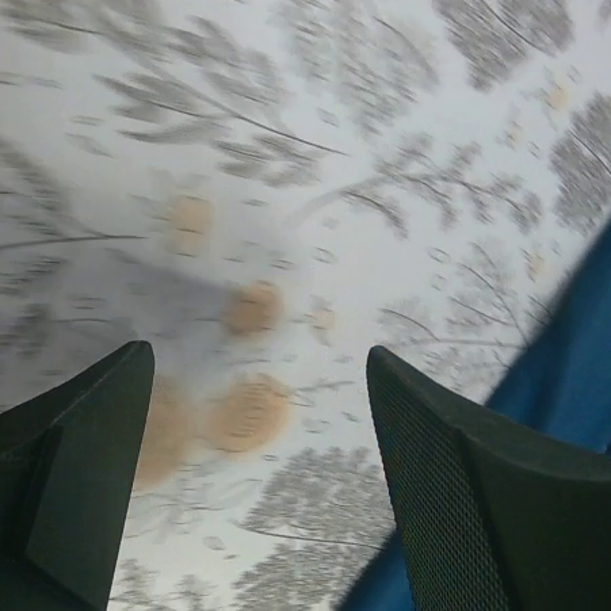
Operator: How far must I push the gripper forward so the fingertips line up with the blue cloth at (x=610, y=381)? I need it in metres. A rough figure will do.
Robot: about 0.06 m
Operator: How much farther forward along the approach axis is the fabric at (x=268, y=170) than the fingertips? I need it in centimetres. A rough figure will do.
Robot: about 5 cm
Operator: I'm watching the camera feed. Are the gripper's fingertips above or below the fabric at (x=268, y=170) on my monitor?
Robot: below
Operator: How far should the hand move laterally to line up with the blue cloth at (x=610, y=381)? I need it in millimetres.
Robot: right by 188 mm
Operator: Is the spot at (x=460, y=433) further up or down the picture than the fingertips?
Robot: down
